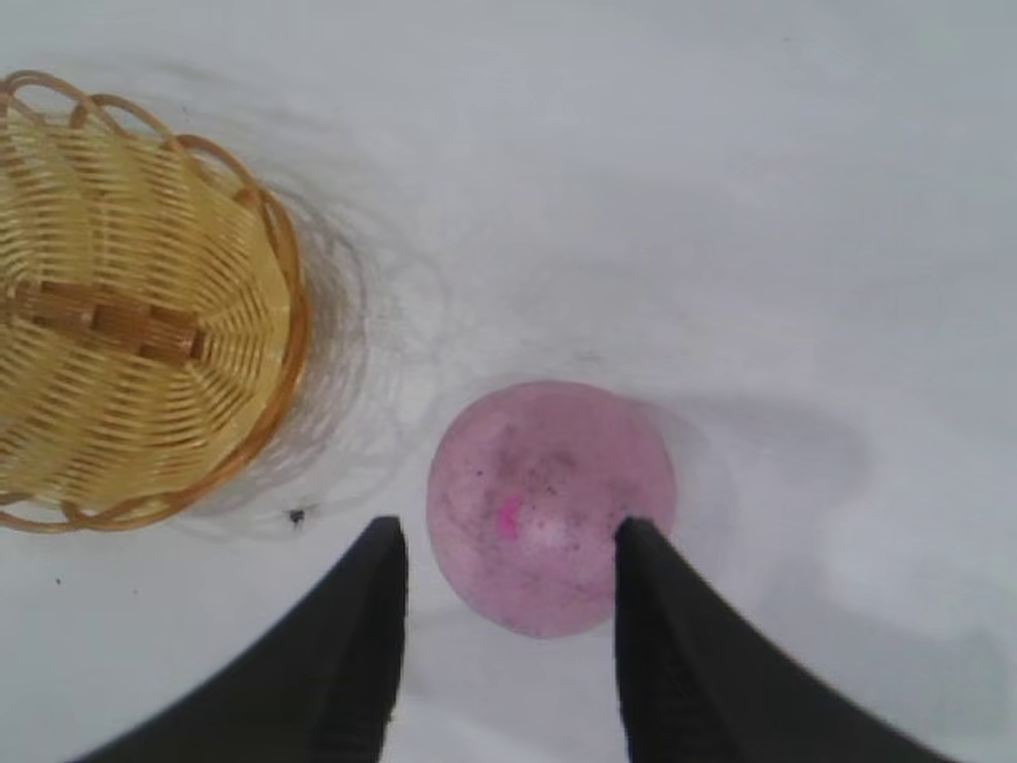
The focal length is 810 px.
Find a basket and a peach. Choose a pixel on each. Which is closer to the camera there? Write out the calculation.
Basket: at (135, 304), depth ≈ 25.7 cm
Peach: at (552, 506), depth ≈ 19.8 cm
Compare the depths: 19.8 < 25.7
Answer: peach
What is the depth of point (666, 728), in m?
0.092
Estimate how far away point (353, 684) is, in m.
0.087
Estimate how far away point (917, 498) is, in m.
0.202
